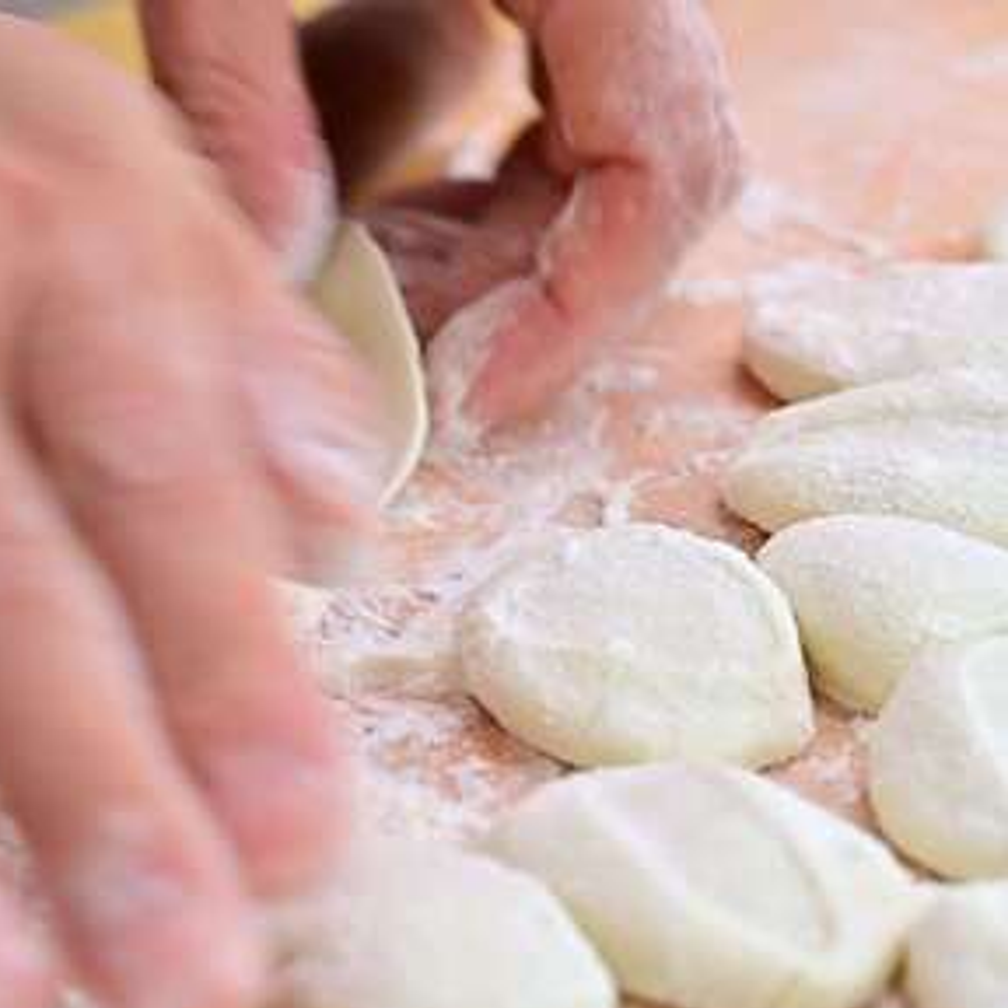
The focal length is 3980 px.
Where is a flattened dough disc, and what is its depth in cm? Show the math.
Location: (379, 344)
Edges: (348, 222), (407, 477)
Span in the image = √((407 - 348)² + (477 - 222)²) = 262 px
Real span ≈ 3.5 cm
Distance = focal length · real span / span in the image = 3980 · 3.5 / 262 = 53.2 cm
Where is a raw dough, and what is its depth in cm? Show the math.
Location: (719, 890)
Edges: (505, 817), (897, 953)
Span in the image = √((897 - 505)² + (953 - 817)²) = 415 px
Real span ≈ 4.3 cm
Distance = focal length · real span / span in the image = 3980 · 4.3 / 415 = 41.2 cm
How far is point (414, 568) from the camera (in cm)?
50.4
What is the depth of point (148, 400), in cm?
40.5
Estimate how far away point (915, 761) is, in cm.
44.0
